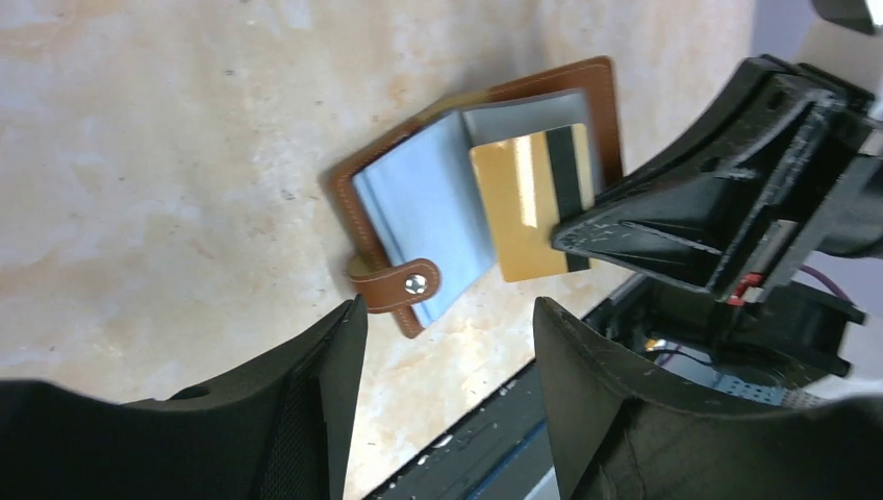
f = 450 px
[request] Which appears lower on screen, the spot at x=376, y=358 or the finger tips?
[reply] the spot at x=376, y=358
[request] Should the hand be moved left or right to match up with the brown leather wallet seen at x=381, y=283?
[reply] left
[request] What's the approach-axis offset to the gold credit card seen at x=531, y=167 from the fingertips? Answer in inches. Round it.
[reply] 3 inches
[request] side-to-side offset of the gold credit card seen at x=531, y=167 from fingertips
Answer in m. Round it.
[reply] right: 0.04 meters
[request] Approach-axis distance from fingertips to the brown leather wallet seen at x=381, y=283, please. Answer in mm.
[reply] 37 millimeters
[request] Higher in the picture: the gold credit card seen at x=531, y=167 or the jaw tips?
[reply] the gold credit card seen at x=531, y=167
